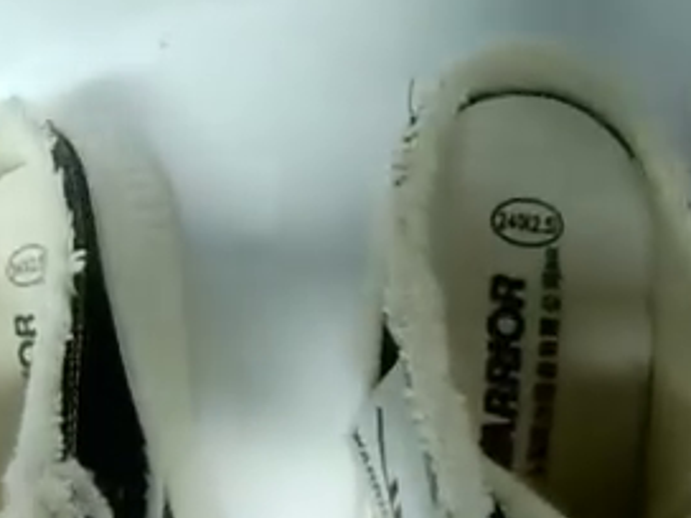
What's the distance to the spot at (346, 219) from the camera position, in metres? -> Approximately 0.155 m.
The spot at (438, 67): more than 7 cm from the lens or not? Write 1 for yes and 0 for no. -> 1
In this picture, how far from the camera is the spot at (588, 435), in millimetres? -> Approximately 120 mm.
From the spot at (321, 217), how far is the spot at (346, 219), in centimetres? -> Approximately 0.7 cm.
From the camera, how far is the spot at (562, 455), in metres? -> Approximately 0.120 m.
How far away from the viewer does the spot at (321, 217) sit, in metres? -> Approximately 0.155 m.
